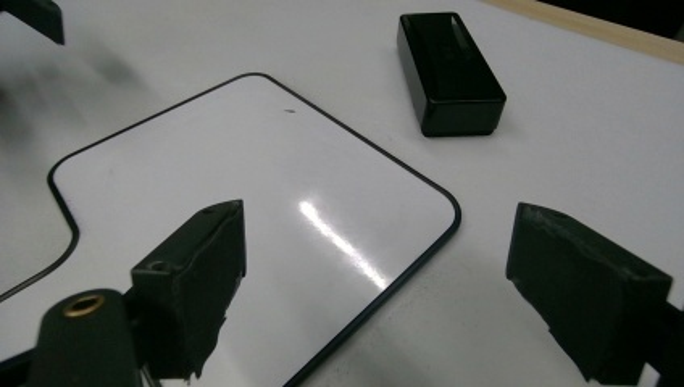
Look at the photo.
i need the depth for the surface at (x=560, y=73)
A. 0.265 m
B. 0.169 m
A
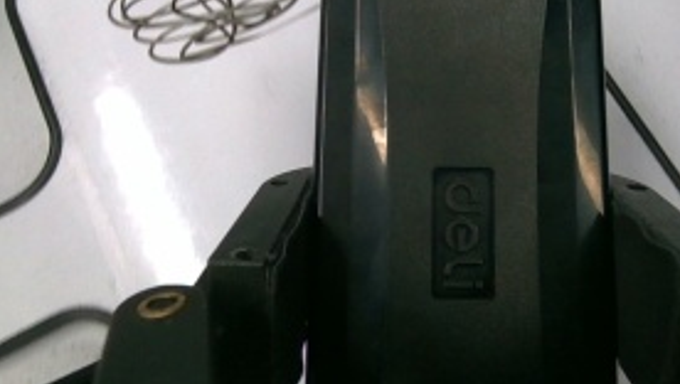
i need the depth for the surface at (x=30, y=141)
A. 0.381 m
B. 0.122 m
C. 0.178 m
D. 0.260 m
C
